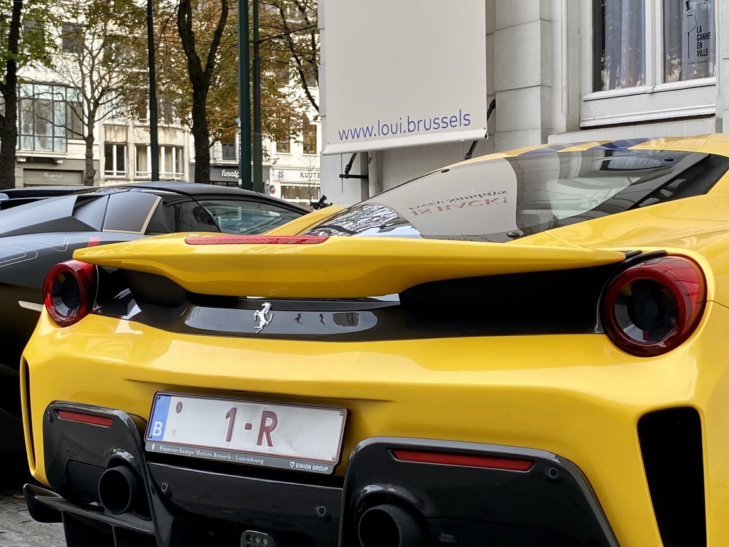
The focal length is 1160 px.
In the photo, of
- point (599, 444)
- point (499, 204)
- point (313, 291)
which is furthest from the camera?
point (499, 204)

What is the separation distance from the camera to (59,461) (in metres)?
3.02

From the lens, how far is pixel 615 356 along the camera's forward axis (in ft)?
7.33

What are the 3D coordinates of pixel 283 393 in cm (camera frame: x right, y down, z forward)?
(-18, 26, 251)

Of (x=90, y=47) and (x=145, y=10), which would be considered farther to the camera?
(x=90, y=47)

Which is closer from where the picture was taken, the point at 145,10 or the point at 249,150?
the point at 249,150

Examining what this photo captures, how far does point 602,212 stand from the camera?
279cm

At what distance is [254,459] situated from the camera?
8.39 ft

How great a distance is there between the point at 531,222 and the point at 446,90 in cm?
856

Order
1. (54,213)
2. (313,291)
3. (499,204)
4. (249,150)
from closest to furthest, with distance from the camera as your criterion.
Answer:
1. (313,291)
2. (499,204)
3. (54,213)
4. (249,150)

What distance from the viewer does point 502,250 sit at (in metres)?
2.31

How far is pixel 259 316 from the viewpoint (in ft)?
8.74

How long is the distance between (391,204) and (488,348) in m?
1.22

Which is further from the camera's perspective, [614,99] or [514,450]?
[614,99]

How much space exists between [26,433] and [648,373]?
6.01 feet

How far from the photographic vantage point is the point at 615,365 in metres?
2.22

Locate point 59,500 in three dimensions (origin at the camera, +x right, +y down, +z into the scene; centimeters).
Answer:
(-82, 60, 308)

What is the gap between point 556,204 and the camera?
2.92 m

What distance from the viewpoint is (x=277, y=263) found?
2.55 meters

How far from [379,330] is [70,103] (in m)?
44.8

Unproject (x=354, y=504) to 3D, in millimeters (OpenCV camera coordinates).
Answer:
(-22, 474, 2407)

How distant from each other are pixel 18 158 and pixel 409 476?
2199 inches

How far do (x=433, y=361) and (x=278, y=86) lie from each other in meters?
29.6
